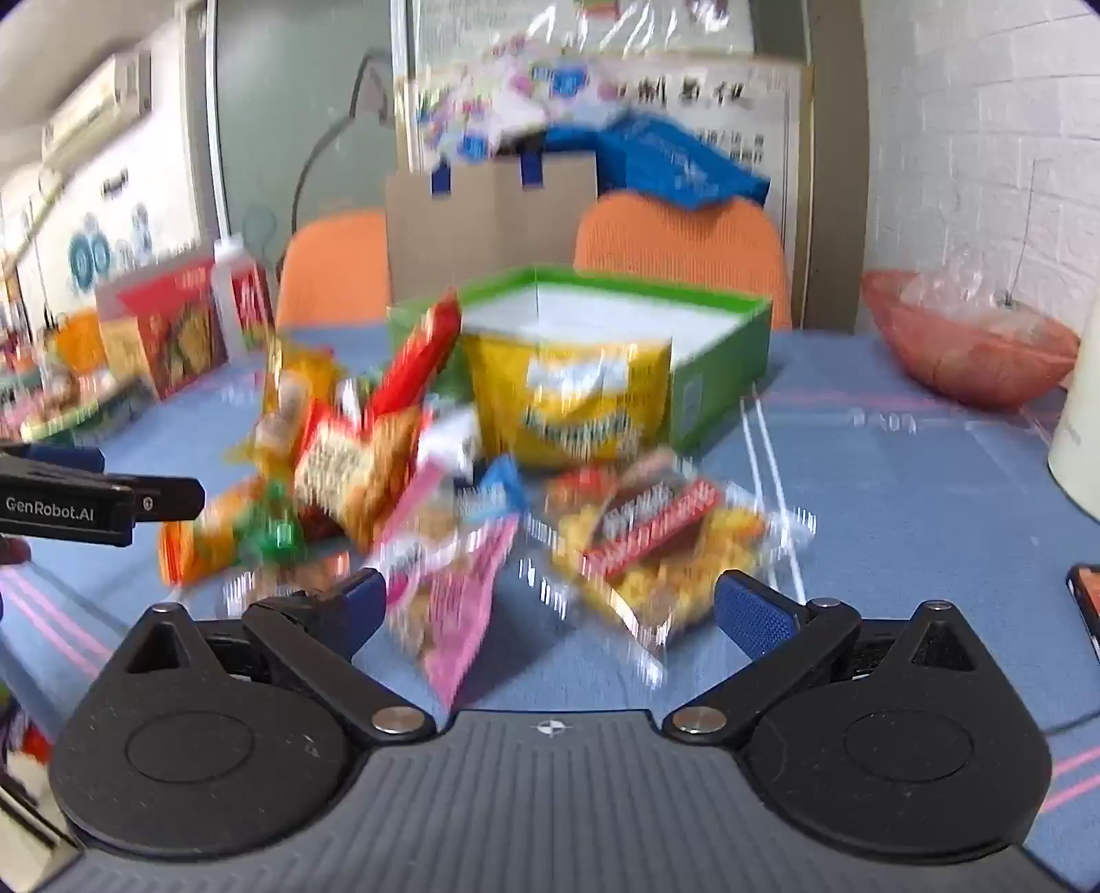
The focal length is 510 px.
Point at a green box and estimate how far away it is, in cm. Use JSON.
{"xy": [689, 317], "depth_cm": 45.8}
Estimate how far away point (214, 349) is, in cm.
52.9
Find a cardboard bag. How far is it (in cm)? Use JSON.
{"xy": [456, 224], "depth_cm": 88.2}
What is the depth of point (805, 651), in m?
0.068
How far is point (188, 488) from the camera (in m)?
0.171
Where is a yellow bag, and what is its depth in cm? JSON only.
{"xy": [559, 404], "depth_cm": 25.5}
